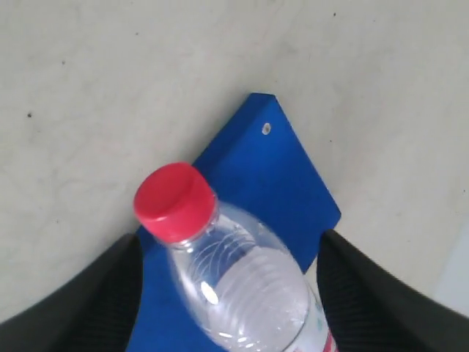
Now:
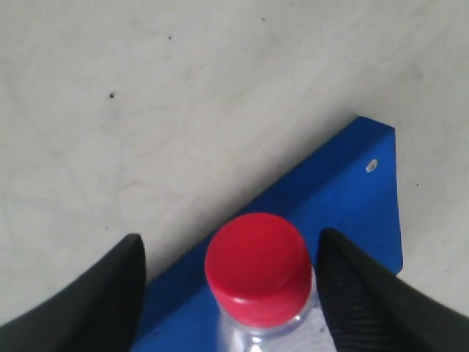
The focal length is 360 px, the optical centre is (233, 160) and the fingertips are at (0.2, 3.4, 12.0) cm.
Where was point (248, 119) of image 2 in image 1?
[151, 112]
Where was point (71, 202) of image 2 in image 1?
[20, 205]
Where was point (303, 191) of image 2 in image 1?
[214, 161]
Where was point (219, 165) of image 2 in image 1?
[139, 154]
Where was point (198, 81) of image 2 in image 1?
[98, 91]
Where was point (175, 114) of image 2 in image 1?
[86, 120]
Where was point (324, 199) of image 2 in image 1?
[233, 163]
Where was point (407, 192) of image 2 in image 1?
[323, 150]
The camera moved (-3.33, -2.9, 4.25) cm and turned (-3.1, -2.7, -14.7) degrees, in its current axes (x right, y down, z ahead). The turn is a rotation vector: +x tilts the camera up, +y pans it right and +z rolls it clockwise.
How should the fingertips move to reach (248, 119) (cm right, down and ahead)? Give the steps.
In image 1: (151, 112)
Lens distortion: small
Without the rotation = (151, 112) rotated by (3.1, 2.7, 14.7) degrees = (185, 76)
Parallax in x = 185 - 248 = -63 px
Pixels from centre = 185 - 233 = -48 px
Depth = (focal length * move right - pixels from centre * move ahead) / parallax = (360 * (-3.33) - (-48) * 4.25) / (-63) = (-1198.8 - (-204)) / (-63) = -994.8 / (-63) = 15.8 cm
Right of the camera = (x - centre x) * depth / focal length = (248 - 233) * 15.8 / 360 = 0.7 cm
Down from the camera = (y - centre y) * depth / focal length = (119 - 160) * 15.8 / 360 = -1.8 cm
Offset = (right, down, depth) - fingertips = (0.7, -1.8, 15.8) - (0.2, 3.4, 12.0) = (0.5, -5.2, 3.8) cm
Would the fingertips close on that exact spot? no
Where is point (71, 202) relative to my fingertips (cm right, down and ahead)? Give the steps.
In image 1: (20, 205)
Lens distortion: small
Without the rotation = (20, 205) rotated by (3.1, 2.7, 14.7) degrees = (41, 133)
Parallax in y = 133 - 202 = -69 px
Pixels from centre = 133 - 160 = -27 px
Depth = (focal length * move down - pixels from centre * move ahead) / parallax = (360 * (-2.9) - (-27) * 4.25) / (-69) = (-1044 - (-114.75)) / (-69) = -929.25 / (-69) = 13.5 cm
Right of the camera = (x - centre x) * depth / focal length = (71 - 233) * 13.5 / 360 = -6.1 cm
Down from the camera = (y - centre y) * depth / focal length = (202 - 160) * 13.5 / 360 = 1.6 cm
Offset = (right, down, depth) - fingertips = (-6.1, 1.6, 13.5) - (0.2, 3.4, 12.0) = (-6.3, -1.8, 1.5) cm
Would the fingertips close on that exact spot? no
